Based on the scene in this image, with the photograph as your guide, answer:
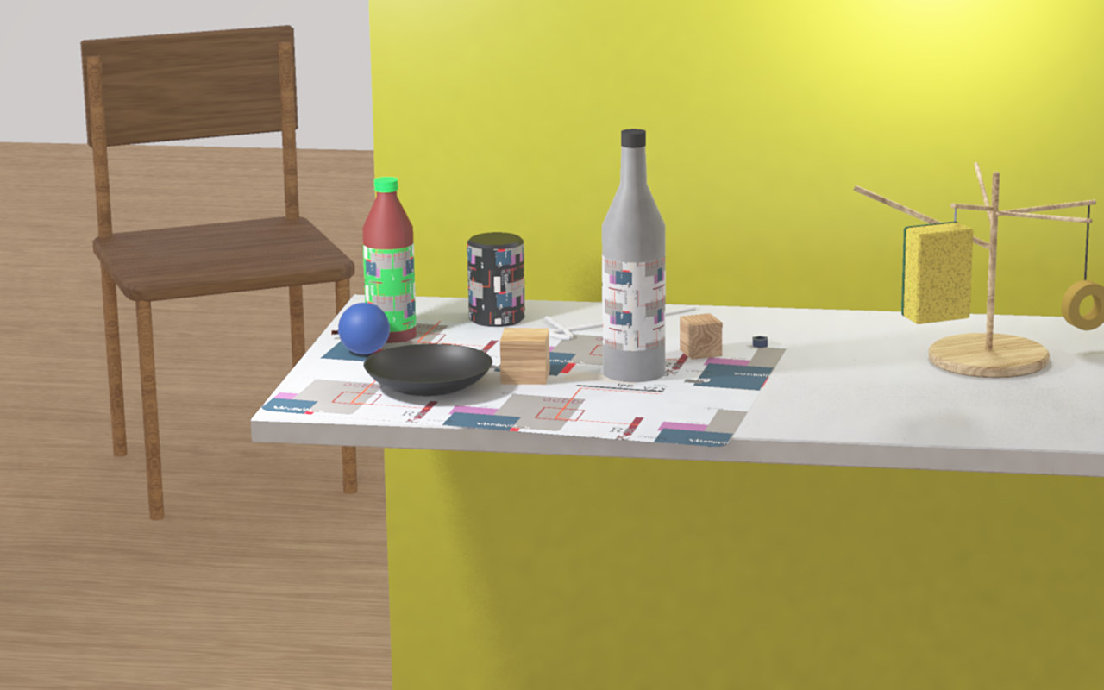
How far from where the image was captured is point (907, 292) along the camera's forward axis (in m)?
2.92

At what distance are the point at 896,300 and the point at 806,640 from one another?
535 mm

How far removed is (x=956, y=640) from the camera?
3.62 m

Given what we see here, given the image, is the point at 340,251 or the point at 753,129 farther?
the point at 340,251

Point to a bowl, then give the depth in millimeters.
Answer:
[428, 368], 3055 millimeters

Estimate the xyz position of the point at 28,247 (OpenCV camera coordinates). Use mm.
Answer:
(-1394, -261, 6658)

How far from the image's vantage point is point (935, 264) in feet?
9.48

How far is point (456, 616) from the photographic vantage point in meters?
3.73

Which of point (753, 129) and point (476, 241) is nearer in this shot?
point (476, 241)

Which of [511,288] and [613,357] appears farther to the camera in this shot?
[511,288]

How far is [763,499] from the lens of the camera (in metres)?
3.60

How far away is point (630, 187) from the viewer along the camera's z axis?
9.734 feet

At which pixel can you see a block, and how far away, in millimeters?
(700, 335), 3094 millimeters

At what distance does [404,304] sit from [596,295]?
1.480 ft

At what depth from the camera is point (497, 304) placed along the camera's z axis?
3.23 m

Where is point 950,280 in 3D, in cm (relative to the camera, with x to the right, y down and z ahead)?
(46.4, -7.5, 290.4)

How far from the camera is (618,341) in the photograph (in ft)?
9.86

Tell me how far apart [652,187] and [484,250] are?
0.37m

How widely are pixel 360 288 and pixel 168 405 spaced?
3.162 ft
